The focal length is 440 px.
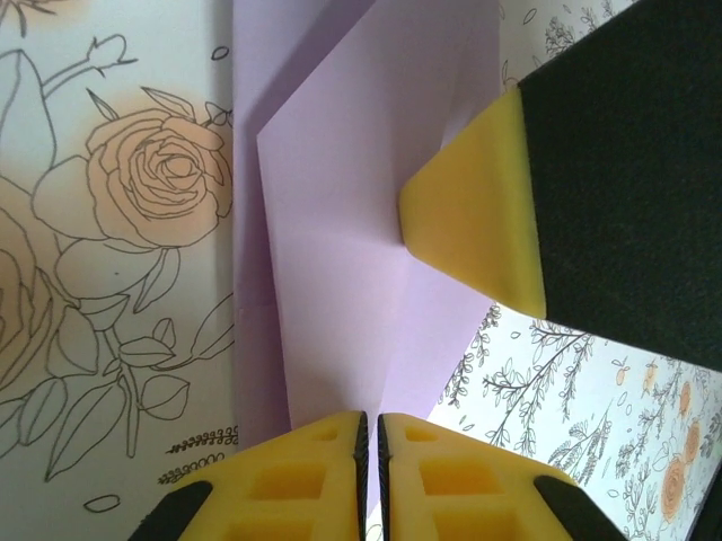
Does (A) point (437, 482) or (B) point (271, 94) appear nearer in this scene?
(A) point (437, 482)

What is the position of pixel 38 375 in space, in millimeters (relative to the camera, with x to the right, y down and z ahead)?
(-54, 17, 72)

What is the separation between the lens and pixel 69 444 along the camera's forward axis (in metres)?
0.07

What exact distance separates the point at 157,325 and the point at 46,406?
0.02 m

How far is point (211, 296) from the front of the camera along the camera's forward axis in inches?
3.54

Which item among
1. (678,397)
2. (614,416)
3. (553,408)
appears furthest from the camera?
(678,397)

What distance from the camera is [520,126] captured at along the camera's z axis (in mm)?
65

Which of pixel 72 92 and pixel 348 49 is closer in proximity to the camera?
pixel 72 92

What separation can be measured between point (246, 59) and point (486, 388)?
12.1 centimetres

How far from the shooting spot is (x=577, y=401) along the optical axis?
0.19 metres

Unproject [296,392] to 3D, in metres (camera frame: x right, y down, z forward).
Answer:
(-0.016, 0.028, 0.100)

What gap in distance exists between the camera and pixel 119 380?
80 millimetres

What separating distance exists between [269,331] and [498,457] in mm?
54

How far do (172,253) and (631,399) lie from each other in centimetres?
23.7

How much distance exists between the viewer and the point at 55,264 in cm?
7.3

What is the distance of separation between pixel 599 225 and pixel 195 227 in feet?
0.23

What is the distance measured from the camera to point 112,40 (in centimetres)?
7.7

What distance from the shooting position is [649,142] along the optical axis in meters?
0.05

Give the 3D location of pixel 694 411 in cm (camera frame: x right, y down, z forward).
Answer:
(22.3, 9.6, 29.5)

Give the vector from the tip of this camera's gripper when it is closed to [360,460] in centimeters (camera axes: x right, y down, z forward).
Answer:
(-0.3, -0.4, -2.3)

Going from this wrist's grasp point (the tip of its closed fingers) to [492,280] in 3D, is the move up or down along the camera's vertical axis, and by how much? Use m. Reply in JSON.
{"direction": "up", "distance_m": 0.033}

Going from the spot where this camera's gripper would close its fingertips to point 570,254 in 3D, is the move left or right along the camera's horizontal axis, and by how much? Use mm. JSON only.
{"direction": "right", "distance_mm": 28}

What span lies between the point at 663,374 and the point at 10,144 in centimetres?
30.7

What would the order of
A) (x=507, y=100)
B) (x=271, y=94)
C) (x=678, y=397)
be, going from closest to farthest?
1. (x=507, y=100)
2. (x=271, y=94)
3. (x=678, y=397)

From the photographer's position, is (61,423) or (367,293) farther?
(367,293)

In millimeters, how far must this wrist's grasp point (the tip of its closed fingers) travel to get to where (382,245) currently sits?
41

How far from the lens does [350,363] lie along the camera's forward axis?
0.10 metres
